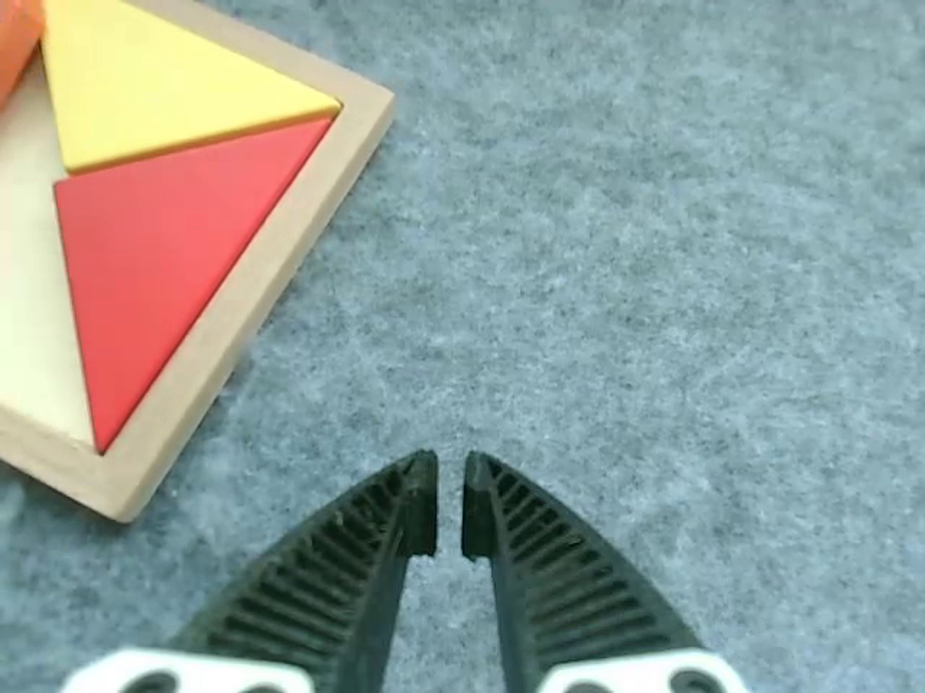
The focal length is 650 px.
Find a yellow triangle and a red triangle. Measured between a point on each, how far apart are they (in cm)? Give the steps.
Yellow triangle: at (142, 87), depth: about 16.4 cm
Red triangle: at (155, 230), depth: about 15.3 cm
Gap in the image plane: about 3.9 cm
Depth gap = 16.4 - 15.3 = 1.1 cm
Straight-line distance = sqrt(gap in the image plane^2 + depth gap^2) = sqrt(3.9^2 + 1.1^2) = 4.1 cm
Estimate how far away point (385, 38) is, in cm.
18.5
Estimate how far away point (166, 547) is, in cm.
14.1
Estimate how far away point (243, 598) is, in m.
0.086
